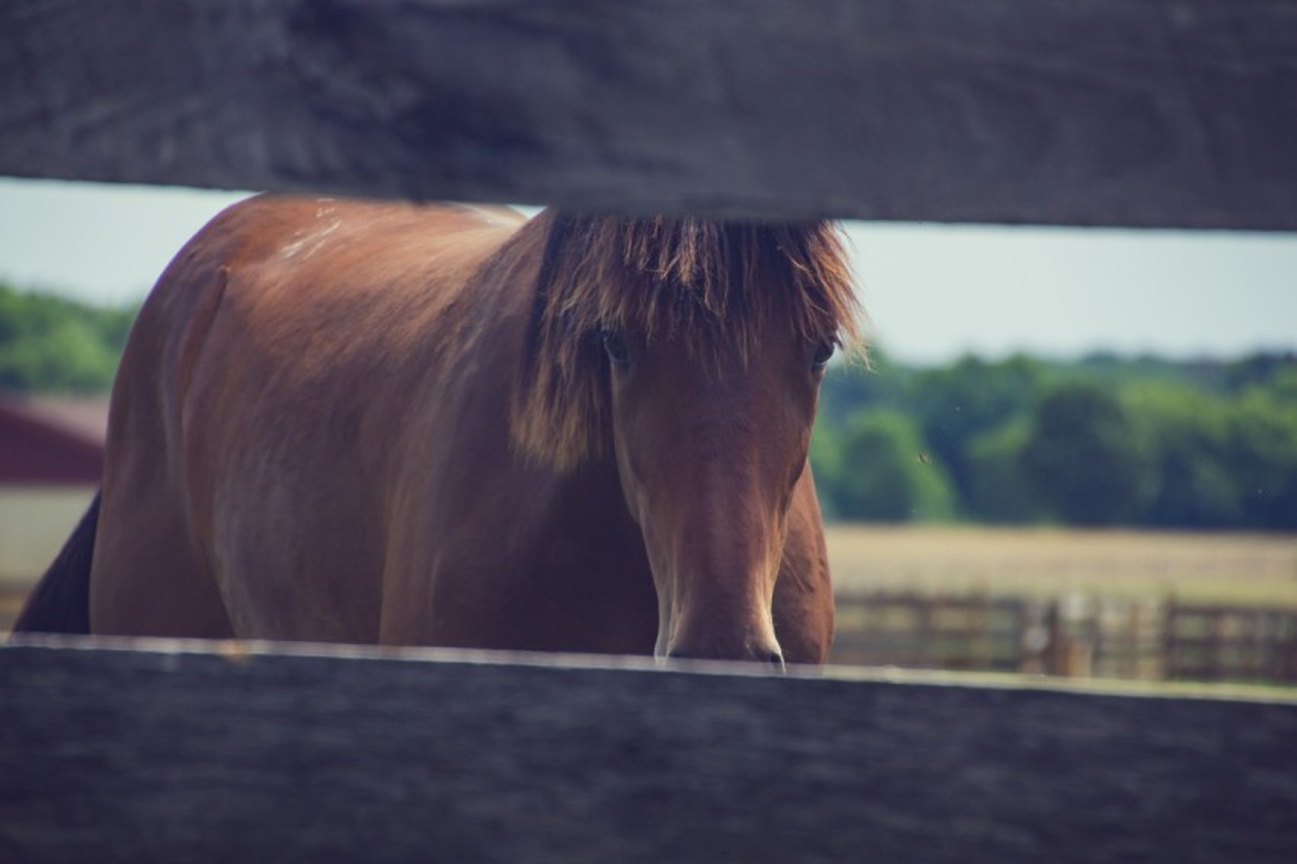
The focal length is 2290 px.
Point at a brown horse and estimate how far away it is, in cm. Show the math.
Pixel: (469, 435)
Opposite edges: (109, 454), (811, 417)
Size in pixels = sqrt((811 - 109)^2 + (454 - 417)^2) = 703 px
Actual size ≈ 105.0 cm
Depth = focal length * actual size / size in pixels = 2290 * 105.0 / 703 = 342.0 cm
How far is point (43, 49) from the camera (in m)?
2.010
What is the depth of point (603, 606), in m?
3.261
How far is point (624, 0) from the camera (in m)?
1.977
